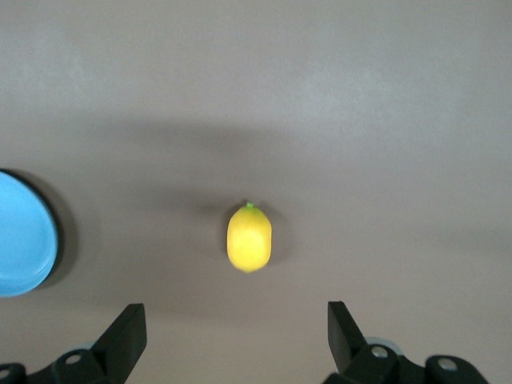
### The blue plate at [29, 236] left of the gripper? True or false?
True

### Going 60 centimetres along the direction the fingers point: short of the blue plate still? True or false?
False

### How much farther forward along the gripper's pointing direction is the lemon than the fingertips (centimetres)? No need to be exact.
23

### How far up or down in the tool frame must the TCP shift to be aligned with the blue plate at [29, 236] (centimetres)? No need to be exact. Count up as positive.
-4

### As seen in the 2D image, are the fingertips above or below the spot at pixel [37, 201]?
Below

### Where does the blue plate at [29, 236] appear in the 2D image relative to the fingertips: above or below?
Above

